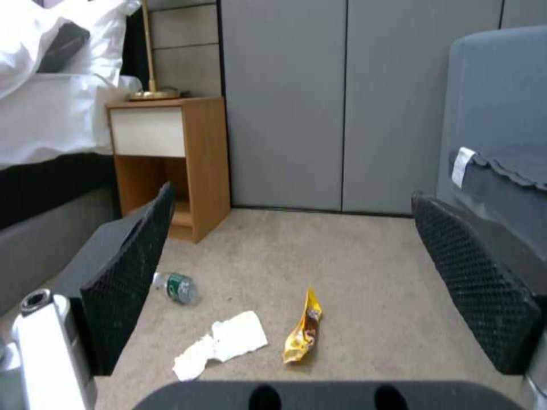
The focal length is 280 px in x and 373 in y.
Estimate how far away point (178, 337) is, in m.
0.701
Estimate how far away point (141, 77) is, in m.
1.311
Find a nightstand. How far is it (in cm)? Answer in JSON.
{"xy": [168, 140], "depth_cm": 103.5}
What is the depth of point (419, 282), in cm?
86.0
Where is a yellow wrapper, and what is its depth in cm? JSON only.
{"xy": [301, 340], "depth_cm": 64.9}
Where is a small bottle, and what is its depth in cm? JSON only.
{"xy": [179, 286], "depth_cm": 78.5}
